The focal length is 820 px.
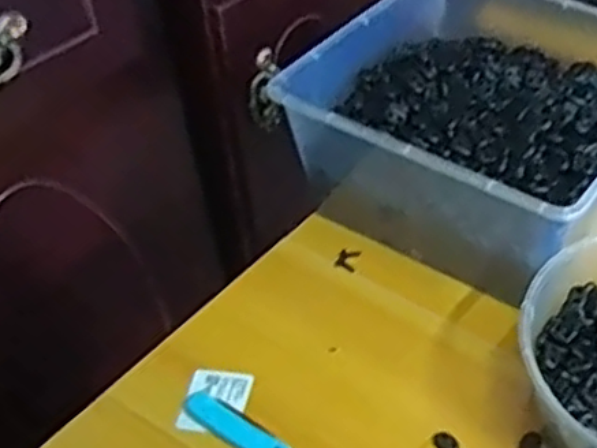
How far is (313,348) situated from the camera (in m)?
0.702

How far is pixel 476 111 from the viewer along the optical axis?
0.775 meters

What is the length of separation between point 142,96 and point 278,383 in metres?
0.304

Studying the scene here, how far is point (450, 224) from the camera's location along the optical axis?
716mm

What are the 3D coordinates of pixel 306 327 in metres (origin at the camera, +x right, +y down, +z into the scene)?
(0.007, 0.090, 0.718)

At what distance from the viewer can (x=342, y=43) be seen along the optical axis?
813 mm

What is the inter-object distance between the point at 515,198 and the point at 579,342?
0.128 metres

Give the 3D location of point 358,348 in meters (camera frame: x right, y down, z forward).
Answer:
(0.051, 0.107, 0.700)

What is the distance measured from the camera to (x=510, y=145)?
2.405 ft

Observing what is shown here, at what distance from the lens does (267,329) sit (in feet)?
2.364

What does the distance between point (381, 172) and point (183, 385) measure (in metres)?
0.298

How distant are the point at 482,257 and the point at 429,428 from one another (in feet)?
0.545

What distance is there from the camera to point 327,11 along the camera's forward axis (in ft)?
2.977

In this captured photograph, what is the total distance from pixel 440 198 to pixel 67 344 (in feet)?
1.346

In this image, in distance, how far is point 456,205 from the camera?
2.271 ft

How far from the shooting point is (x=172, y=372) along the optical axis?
694 mm

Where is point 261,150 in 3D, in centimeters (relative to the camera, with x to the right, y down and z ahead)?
(-3.5, -7.3, 88.4)
